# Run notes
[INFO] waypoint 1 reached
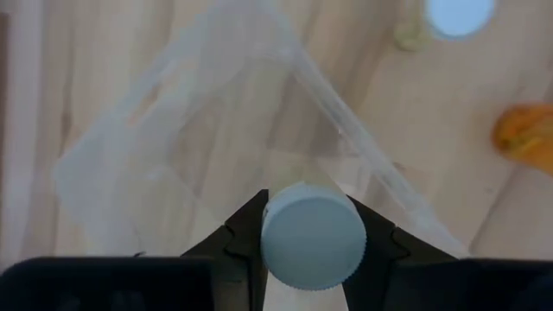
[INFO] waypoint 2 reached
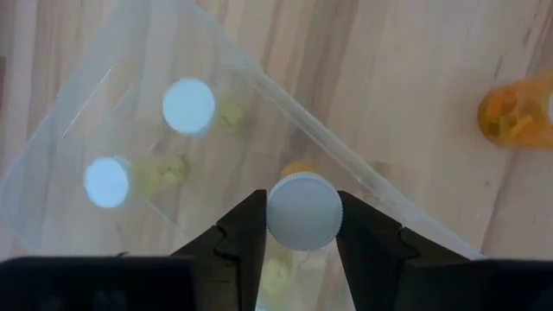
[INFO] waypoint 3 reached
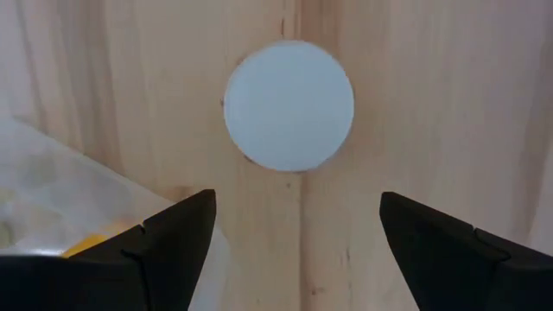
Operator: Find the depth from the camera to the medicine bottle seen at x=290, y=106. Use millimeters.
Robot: 97 mm from the camera.
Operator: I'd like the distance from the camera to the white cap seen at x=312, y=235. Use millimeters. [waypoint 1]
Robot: The depth is 70 mm.
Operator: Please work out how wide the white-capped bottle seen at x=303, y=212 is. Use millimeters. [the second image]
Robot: Just about 28 mm.
